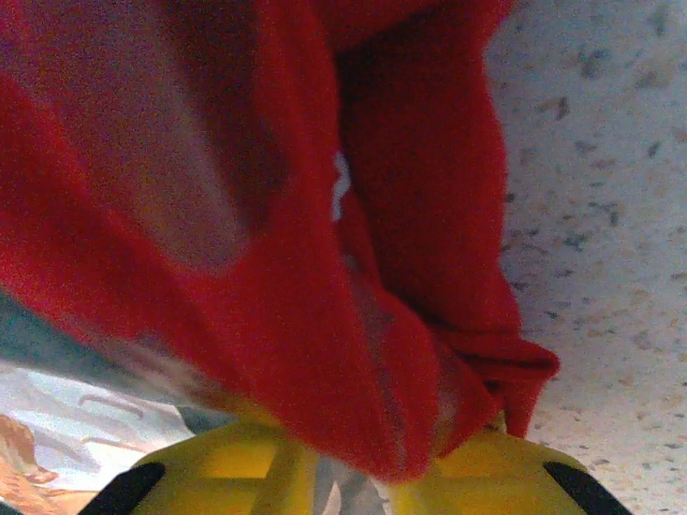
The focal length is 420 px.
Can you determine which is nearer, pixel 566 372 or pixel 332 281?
pixel 332 281

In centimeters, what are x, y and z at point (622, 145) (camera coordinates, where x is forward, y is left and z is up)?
(4.8, -3.2, 1.3)

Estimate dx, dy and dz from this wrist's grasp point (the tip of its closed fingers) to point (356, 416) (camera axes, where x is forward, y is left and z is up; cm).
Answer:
(-3.5, 0.0, 1.3)

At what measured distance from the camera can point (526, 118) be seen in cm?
4.9

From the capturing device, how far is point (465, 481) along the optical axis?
0.058 m

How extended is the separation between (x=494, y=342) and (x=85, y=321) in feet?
0.206

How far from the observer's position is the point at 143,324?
2.38 inches

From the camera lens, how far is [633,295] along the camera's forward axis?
61 millimetres

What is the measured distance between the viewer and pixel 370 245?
61 mm

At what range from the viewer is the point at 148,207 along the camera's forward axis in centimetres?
5.3

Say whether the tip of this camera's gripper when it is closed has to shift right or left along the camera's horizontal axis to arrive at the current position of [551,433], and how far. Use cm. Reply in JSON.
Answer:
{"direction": "right", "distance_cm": 4.3}

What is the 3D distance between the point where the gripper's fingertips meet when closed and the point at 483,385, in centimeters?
3.4

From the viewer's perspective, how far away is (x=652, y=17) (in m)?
0.040

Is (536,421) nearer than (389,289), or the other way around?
(389,289)

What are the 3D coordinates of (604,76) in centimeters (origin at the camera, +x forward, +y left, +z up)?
(4.4, -2.7, 2.0)

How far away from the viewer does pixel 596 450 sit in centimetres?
9.0

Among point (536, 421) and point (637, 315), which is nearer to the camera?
point (637, 315)

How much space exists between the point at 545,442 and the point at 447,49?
0.087 meters

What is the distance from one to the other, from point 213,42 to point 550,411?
8.8 centimetres

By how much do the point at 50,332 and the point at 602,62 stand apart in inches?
3.30

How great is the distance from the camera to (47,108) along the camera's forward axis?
48mm

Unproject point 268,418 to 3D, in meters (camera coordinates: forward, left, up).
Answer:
(0.070, 0.013, -0.026)

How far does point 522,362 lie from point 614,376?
0.018 m

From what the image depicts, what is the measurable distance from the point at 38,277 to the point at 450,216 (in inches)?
2.28
